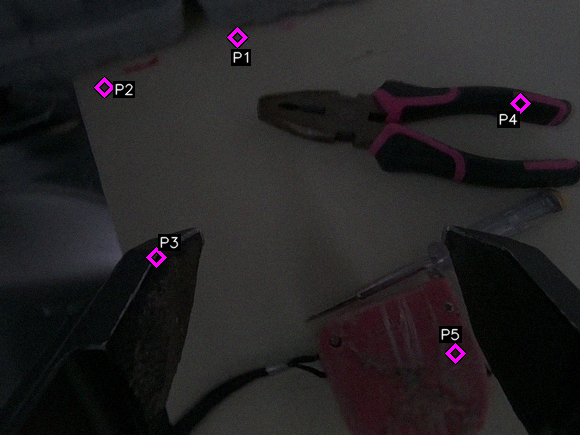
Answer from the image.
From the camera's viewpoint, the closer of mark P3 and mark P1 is mark P3.
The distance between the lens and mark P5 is 128 mm.
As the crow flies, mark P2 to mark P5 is 208 mm.
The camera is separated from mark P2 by 189 mm.
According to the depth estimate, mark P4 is 177 mm from the camera.
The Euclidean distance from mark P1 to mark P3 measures 174 mm.
